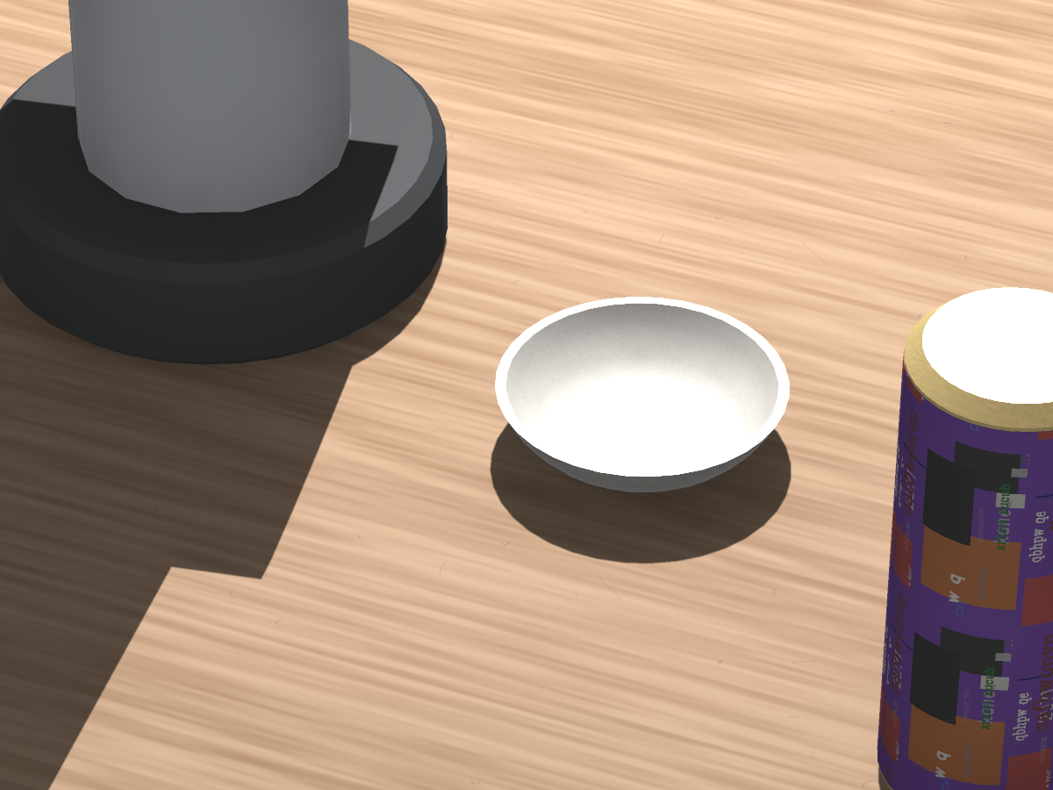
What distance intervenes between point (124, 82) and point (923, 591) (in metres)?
0.297

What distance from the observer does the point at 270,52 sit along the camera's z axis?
1236 millimetres

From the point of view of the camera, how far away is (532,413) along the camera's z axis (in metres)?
1.231

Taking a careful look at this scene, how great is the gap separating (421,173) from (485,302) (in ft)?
0.137

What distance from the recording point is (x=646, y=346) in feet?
4.114

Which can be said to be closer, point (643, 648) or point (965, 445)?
point (965, 445)

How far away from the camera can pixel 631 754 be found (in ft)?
3.730

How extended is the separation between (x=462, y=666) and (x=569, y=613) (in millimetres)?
35

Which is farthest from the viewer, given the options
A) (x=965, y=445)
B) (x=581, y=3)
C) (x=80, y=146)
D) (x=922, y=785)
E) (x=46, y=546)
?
(x=581, y=3)

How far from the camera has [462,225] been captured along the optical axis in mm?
1318

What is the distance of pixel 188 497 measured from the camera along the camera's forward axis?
1.218 m

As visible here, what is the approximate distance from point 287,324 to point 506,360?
0.218ft

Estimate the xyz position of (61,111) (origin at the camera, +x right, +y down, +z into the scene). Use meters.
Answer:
(-0.134, -0.082, 1.302)

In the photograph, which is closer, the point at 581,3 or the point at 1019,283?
the point at 1019,283

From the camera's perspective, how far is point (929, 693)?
108.9cm

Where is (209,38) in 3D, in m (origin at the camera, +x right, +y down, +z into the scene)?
(-0.086, -0.097, 1.227)

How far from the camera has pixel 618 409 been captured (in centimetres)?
124.2

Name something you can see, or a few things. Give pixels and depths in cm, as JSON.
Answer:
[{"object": "bowl", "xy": [641, 392], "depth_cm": 124.8}]
